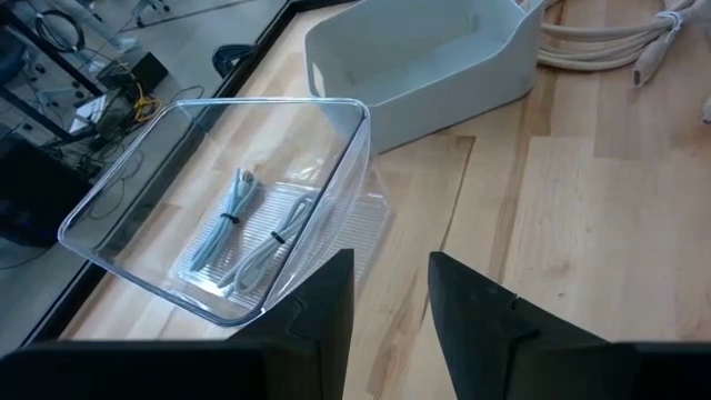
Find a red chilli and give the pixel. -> not visible
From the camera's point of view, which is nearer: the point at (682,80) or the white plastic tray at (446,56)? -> the point at (682,80)
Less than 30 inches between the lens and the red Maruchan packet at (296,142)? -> not visible
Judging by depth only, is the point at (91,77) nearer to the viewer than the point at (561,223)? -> no
